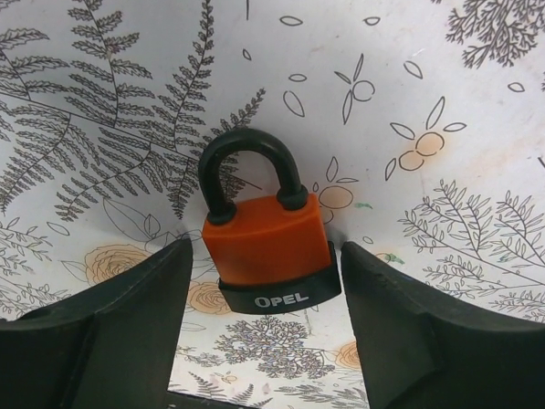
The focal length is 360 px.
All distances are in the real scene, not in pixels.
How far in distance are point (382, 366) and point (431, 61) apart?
85 millimetres

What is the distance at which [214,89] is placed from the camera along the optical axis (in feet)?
0.345

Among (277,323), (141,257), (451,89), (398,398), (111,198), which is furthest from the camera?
(277,323)

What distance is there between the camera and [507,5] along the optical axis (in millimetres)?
92

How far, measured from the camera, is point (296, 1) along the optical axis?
0.091 meters

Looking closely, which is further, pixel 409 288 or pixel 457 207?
pixel 457 207

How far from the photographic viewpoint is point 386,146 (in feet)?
0.392

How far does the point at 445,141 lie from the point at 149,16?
97mm

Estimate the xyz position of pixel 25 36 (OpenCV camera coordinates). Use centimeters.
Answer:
(-6.6, -4.5, 9.4)

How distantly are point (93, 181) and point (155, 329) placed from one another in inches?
2.29

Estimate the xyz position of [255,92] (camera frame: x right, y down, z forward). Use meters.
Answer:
(-0.005, -0.033, 0.106)

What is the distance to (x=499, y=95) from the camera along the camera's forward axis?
0.108 metres

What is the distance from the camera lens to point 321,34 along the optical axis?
96 millimetres

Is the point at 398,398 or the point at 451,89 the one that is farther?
the point at 451,89

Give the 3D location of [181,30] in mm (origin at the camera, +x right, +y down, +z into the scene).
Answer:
(-24, -46, 94)

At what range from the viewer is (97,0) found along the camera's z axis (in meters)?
0.089

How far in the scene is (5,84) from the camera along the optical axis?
0.103m

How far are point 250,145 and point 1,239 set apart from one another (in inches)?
4.52

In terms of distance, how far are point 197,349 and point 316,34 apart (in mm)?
180

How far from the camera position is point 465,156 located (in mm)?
123

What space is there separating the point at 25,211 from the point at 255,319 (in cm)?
11.6

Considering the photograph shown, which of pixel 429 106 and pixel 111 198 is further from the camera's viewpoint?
pixel 111 198

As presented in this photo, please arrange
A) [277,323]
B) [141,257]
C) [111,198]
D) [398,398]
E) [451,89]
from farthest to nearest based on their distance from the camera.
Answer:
[277,323], [141,257], [111,198], [451,89], [398,398]
